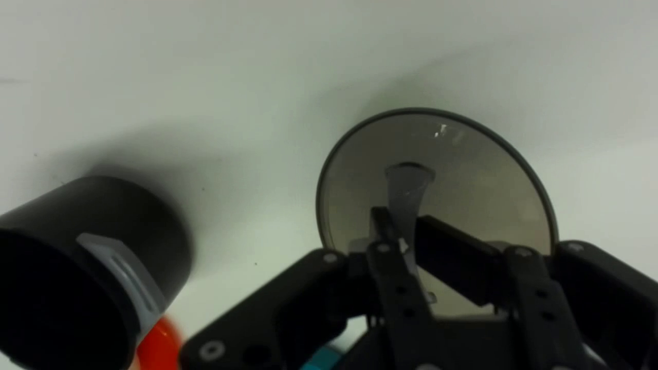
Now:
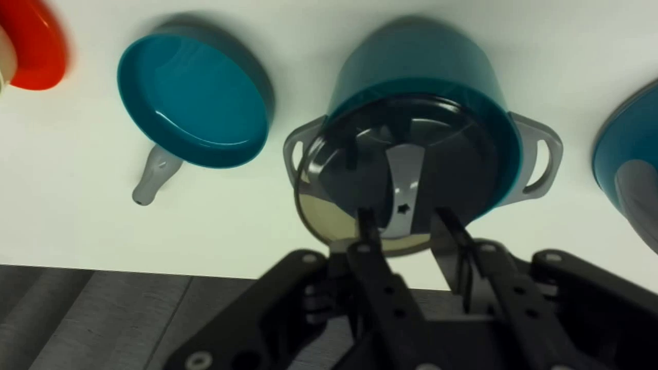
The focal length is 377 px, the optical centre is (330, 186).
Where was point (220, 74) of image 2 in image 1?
out of view
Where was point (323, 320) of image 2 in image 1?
on the gripper
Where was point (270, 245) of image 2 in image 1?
out of view
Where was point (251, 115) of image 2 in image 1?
out of view
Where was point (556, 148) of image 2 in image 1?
out of view
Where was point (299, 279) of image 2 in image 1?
on the gripper
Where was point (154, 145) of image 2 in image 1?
out of view
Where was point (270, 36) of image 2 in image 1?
hidden
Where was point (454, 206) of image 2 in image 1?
moved
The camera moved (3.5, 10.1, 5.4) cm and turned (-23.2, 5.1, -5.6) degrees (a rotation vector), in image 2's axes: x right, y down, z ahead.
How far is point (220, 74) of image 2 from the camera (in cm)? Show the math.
Same point in image 1: out of view, so can't triangulate
Depth by eye ≈ 27.9 cm
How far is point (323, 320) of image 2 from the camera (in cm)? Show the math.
Same point in image 1: it moves with the camera, so can't triangulate
Depth by eye ≈ 12.3 cm
